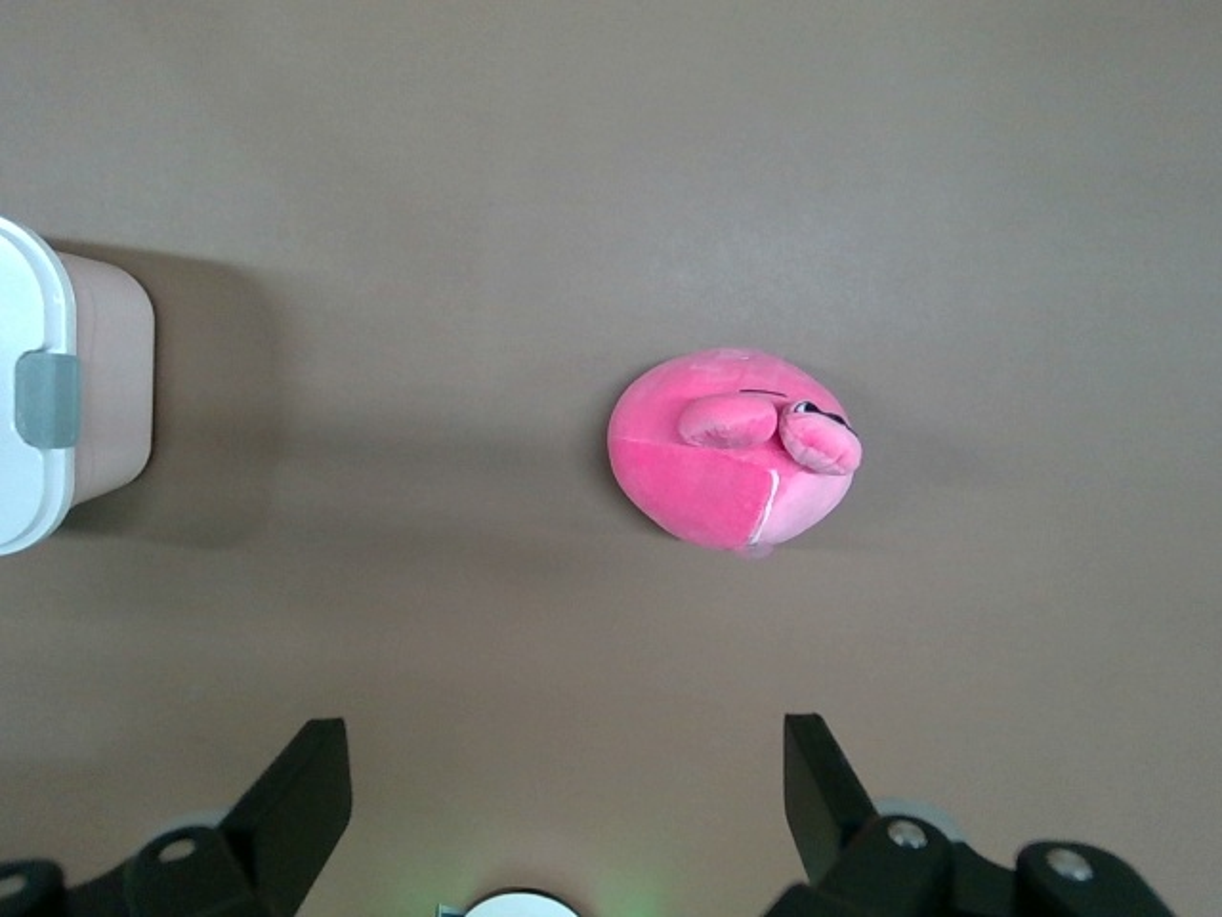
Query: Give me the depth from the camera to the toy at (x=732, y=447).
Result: 473 millimetres
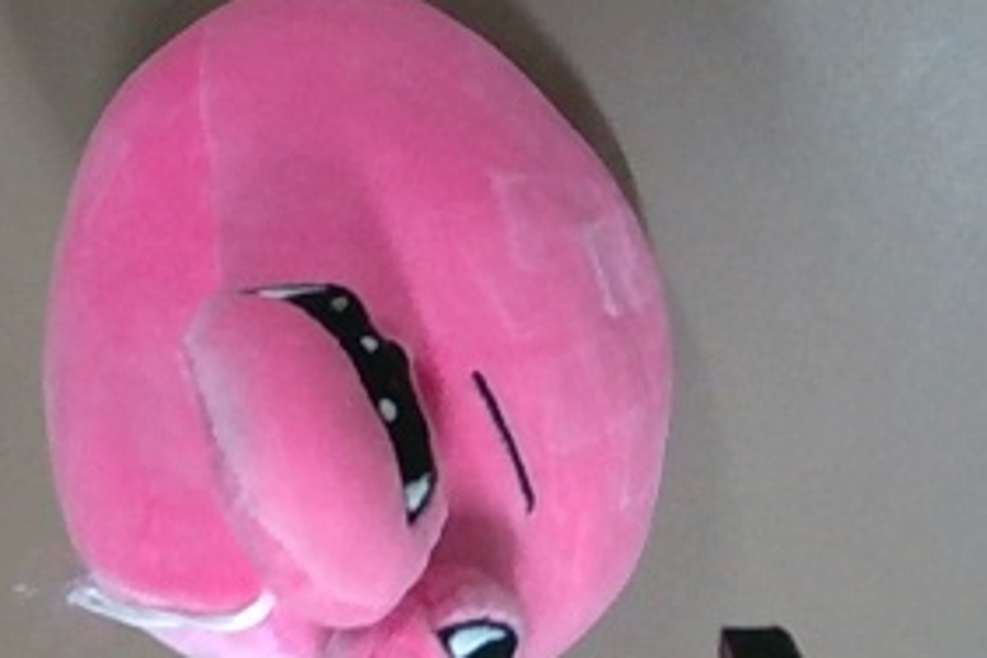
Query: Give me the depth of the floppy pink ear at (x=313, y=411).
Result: 222 millimetres
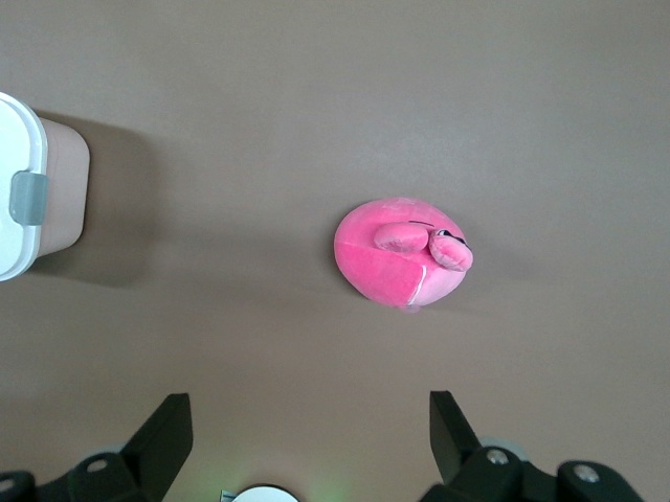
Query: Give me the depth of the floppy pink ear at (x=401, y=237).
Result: 452 millimetres
